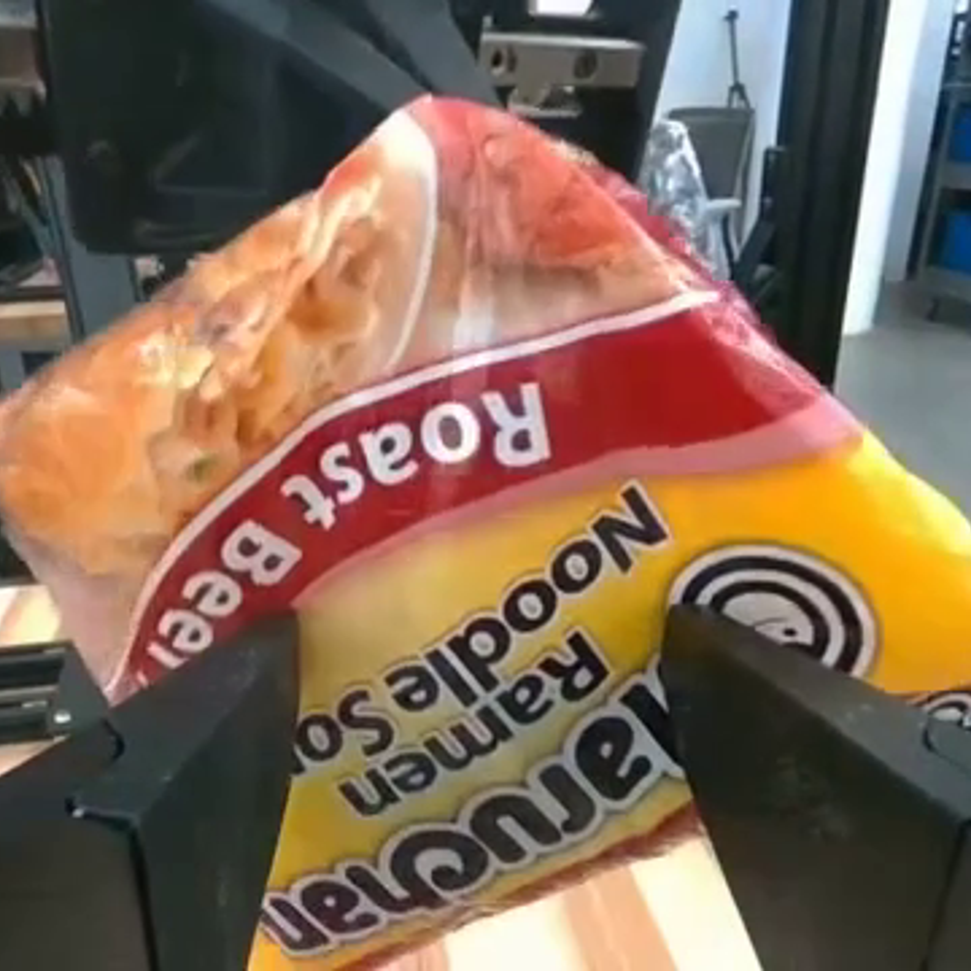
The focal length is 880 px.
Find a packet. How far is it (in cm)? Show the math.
Position in the image: (449, 430)
Endpoints: (330, 178), (693, 821)
Size in the image = √((693 − 330)² + (821 − 178)²) = 738 px
Physical size ≈ 8.8 cm
Distance = focal length × physical size / size in the image = 880 × 8.8 / 738 = 10.5 cm
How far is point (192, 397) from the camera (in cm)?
10.4
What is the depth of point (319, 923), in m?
0.117
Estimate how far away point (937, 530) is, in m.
0.094
